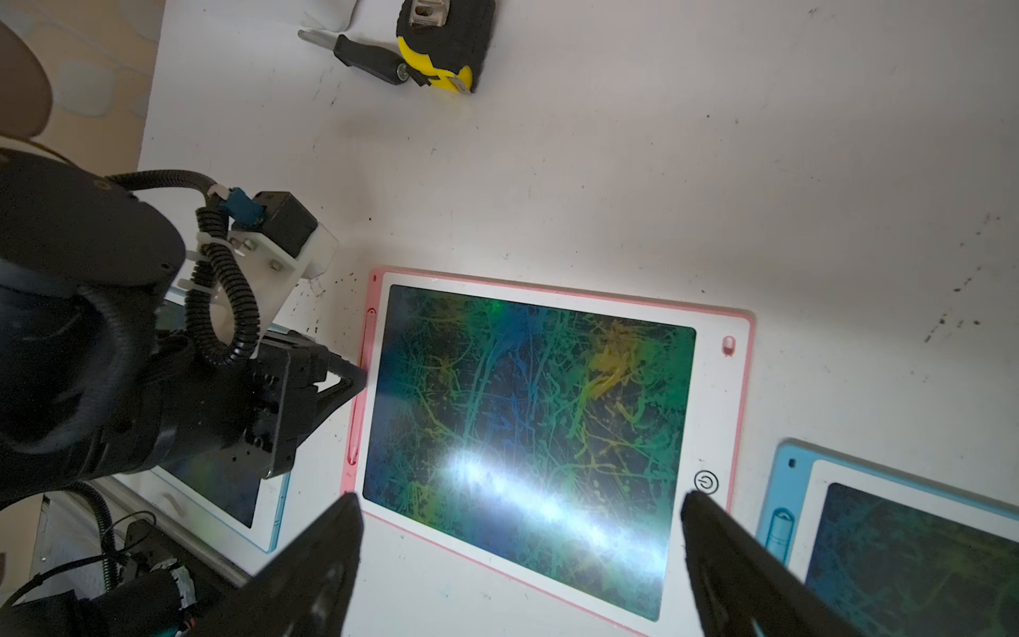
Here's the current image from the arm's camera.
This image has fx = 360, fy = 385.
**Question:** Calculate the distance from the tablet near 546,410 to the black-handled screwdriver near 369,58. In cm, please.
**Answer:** 30.1

